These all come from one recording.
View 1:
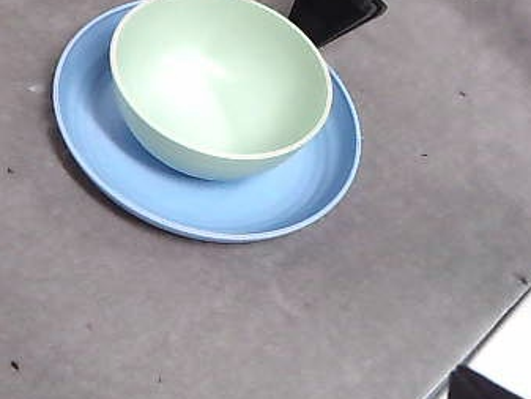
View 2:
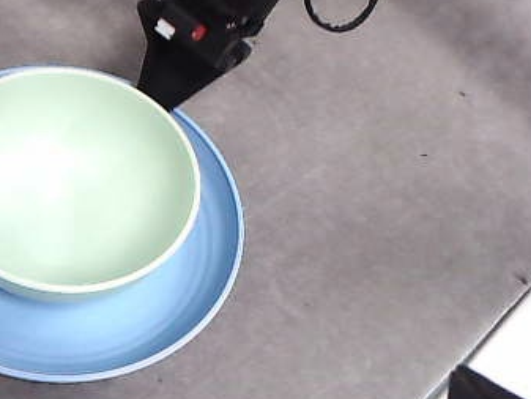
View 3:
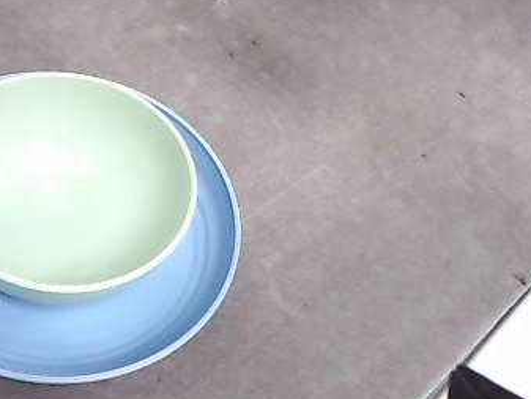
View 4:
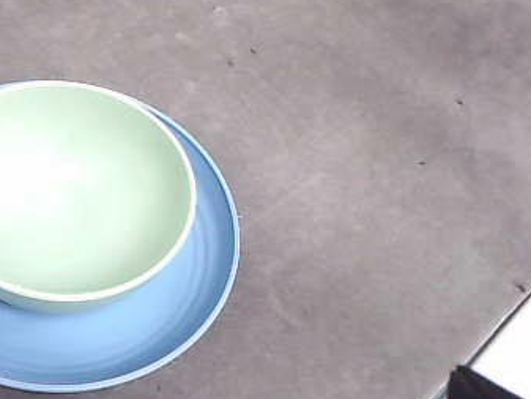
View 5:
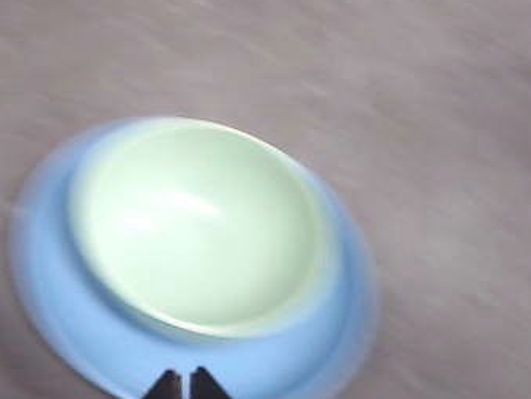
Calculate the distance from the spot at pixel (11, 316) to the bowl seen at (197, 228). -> 0.122 m.
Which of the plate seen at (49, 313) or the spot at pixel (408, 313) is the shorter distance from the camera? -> The plate seen at (49, 313).
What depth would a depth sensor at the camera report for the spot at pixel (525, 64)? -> 0.637 m.
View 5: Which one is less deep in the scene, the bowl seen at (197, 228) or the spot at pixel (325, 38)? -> The bowl seen at (197, 228).
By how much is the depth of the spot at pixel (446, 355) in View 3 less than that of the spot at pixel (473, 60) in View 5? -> 0.193 m.
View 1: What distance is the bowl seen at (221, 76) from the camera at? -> 0.486 m.
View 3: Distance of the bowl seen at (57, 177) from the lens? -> 0.413 m.
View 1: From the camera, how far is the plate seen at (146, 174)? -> 0.431 m.
